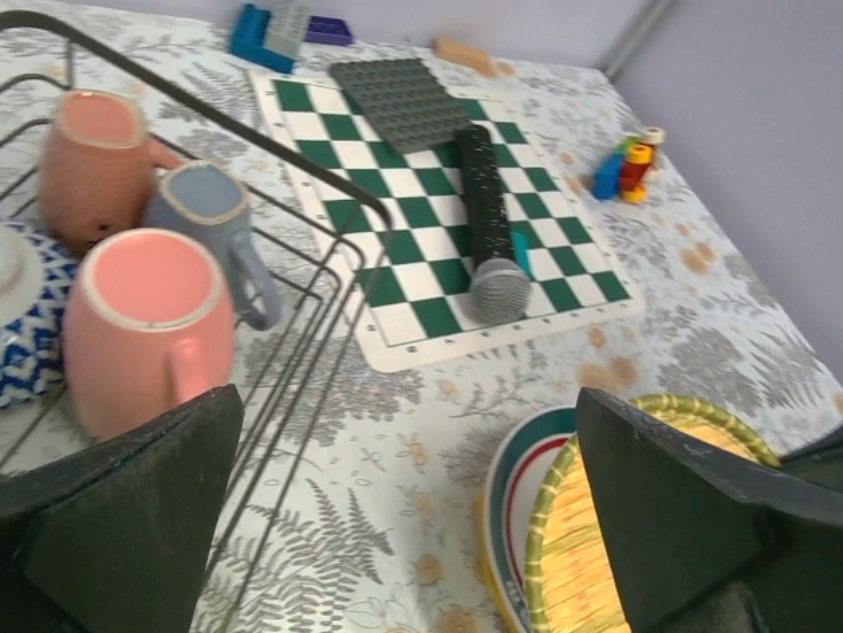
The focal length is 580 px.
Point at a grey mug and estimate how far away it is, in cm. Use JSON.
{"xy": [199, 201], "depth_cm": 30.4}
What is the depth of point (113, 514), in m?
0.087
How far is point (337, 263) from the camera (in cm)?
46.9
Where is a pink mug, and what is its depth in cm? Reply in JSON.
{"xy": [148, 318], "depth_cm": 24.2}
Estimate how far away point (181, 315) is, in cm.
24.8
